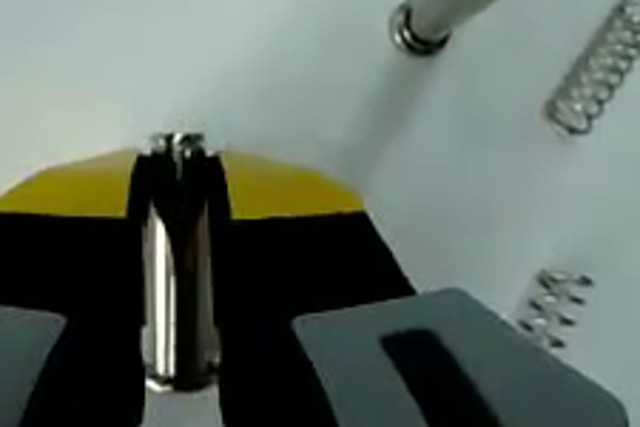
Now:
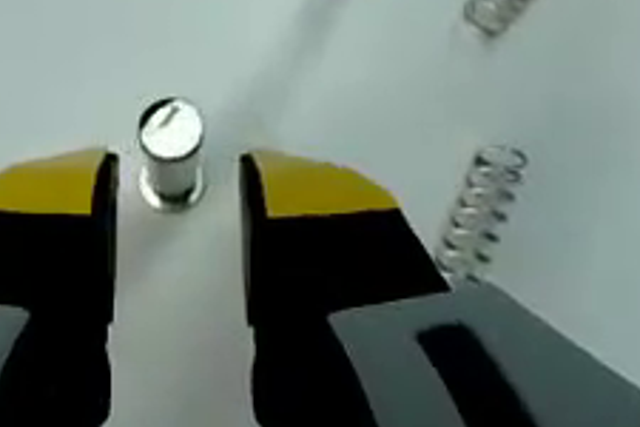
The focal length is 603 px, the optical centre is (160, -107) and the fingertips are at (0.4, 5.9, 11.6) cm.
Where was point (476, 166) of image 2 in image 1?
[546, 279]
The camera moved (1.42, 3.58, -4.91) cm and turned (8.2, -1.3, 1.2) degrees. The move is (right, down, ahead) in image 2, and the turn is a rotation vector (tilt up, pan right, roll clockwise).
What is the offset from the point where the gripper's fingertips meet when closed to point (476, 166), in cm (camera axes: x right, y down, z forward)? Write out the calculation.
Same point in image 1: (546, 279)
Lens distortion: too large to triangulate
Depth ~ 14.3 cm
Right of the camera ~ 9.0 cm
Down from the camera ~ 7.8 cm
From the fingertips = (right, down, depth) - fingertips = (9.0, 7.8, 14.3) - (0.4, 5.9, 11.6) = (8.6, 1.9, 2.7) cm
Between the fingers? no
